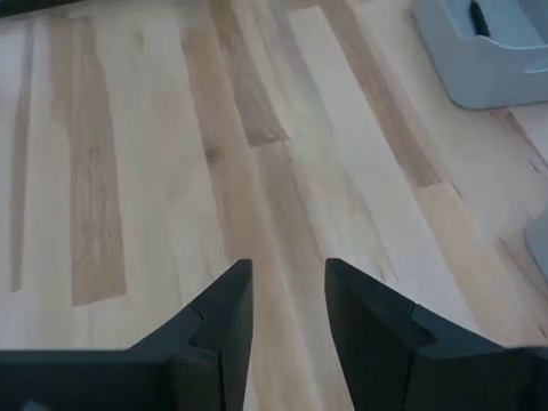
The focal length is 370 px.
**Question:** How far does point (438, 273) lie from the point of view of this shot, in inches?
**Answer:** ~12.0 inches

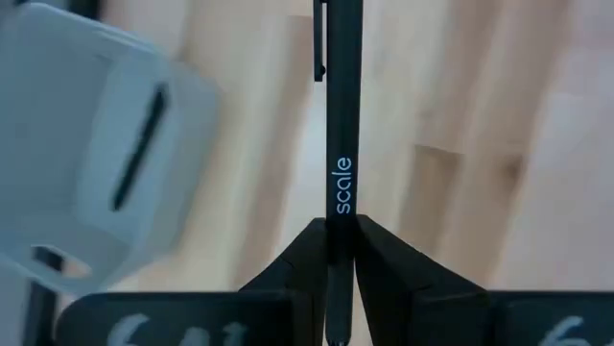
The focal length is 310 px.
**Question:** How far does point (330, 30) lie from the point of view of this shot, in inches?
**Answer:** ~3.3 inches

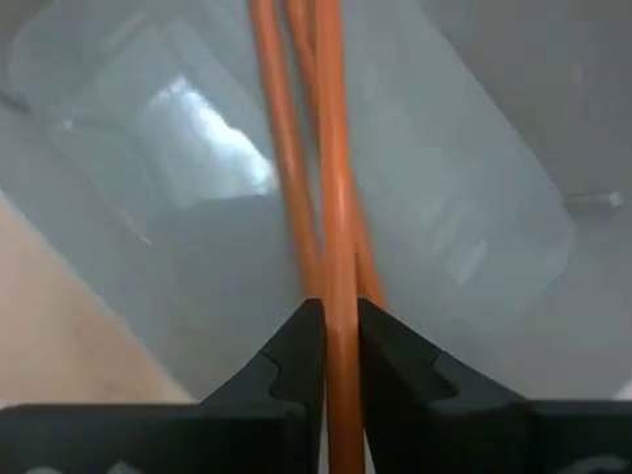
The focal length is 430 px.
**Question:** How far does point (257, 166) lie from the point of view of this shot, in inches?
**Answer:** ~5.6 inches

